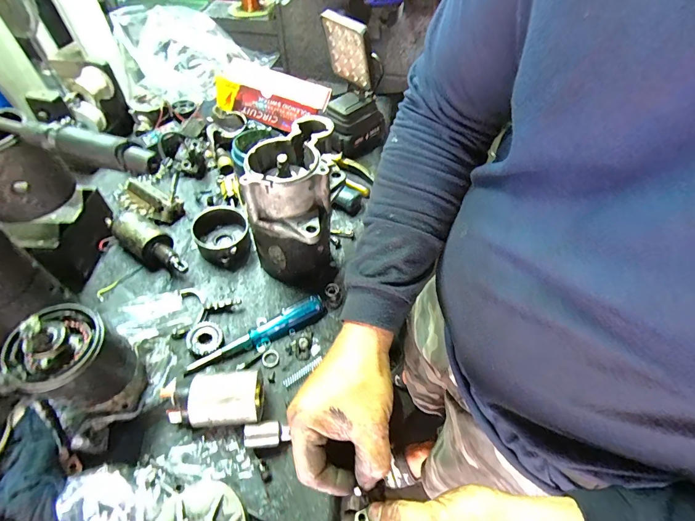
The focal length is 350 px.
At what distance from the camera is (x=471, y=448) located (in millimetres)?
445

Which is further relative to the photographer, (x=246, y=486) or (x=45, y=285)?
(x=45, y=285)

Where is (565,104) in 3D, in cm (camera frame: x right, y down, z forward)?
(11.5, -8.2, 18.2)

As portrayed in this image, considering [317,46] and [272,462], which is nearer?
[272,462]

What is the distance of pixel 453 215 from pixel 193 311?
14.38 inches

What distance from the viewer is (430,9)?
2.228ft

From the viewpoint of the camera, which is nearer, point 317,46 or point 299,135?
point 299,135

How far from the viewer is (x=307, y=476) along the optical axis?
0.856ft

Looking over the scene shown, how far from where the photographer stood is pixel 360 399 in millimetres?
271

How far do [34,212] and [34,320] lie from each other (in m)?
0.14

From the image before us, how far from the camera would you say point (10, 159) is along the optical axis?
12.49 inches

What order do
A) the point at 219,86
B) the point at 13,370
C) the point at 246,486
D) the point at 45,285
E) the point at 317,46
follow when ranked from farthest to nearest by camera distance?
the point at 317,46 > the point at 219,86 > the point at 45,285 > the point at 246,486 > the point at 13,370

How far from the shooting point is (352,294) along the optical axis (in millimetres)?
318

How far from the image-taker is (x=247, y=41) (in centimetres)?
75.6

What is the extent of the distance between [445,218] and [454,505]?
0.23 meters

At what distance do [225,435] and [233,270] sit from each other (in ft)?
0.77

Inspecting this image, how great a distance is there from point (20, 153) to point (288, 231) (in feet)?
0.86

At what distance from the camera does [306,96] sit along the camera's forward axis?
0.70m

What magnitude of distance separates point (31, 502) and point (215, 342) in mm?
212

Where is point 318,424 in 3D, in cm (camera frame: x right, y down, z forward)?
(-2.2, 12.6, 26.7)

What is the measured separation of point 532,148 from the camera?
0.21m

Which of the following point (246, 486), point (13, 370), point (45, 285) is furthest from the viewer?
point (45, 285)

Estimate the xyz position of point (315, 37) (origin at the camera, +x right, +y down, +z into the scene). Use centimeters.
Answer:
(-6.8, -46.9, 72.8)
